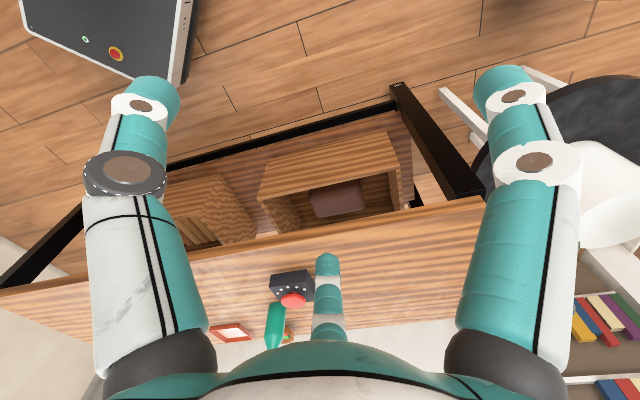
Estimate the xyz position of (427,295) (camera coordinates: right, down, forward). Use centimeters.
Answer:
(37.2, 33.0, 86.6)

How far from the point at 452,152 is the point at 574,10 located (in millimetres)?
983

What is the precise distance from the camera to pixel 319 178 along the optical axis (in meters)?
1.001

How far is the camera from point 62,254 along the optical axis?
2.206 m

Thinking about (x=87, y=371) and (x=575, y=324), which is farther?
(x=87, y=371)

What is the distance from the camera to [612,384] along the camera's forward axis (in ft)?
4.952

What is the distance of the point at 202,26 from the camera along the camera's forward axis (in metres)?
1.089

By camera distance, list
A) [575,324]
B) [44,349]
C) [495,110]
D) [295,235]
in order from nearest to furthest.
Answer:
1. [495,110]
2. [295,235]
3. [575,324]
4. [44,349]

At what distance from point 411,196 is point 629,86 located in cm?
85.7

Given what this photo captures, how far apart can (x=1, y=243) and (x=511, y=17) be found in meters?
3.710

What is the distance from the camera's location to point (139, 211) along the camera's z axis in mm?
60

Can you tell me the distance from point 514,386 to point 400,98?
1201 mm

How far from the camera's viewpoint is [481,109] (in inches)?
3.87

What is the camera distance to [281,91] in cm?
126.8

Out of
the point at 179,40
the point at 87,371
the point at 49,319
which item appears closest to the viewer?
the point at 179,40

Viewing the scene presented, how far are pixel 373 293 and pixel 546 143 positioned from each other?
872 mm

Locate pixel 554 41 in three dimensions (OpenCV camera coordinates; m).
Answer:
(1.045, -0.706, 1.115)

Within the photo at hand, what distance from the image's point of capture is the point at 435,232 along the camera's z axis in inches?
25.53

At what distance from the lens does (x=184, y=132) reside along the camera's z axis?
1.422 m

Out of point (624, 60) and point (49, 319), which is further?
point (624, 60)

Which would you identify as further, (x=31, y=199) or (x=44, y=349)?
(x=44, y=349)

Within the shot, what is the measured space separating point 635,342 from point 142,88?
9.411ft

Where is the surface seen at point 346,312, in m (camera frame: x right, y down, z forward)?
(0.101, 0.431, 0.958)
